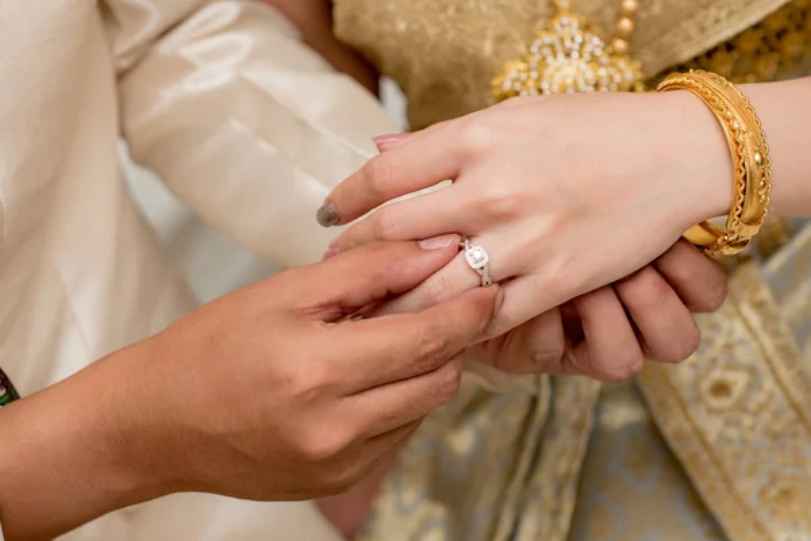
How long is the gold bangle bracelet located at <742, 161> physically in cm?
6.3 cm
